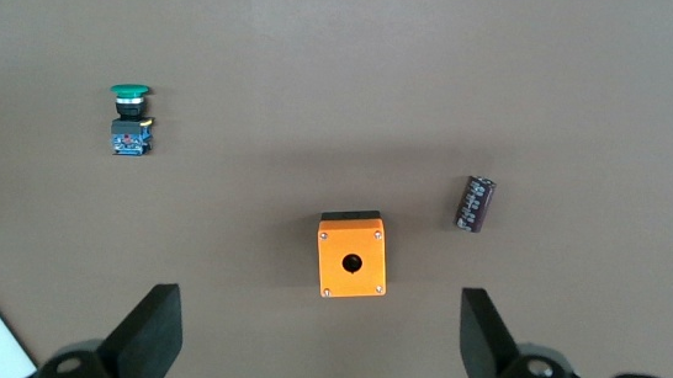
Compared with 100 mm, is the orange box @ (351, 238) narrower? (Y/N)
Y

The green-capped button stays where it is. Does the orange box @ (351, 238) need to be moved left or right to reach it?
Left

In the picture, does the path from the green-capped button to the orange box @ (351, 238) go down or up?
Down

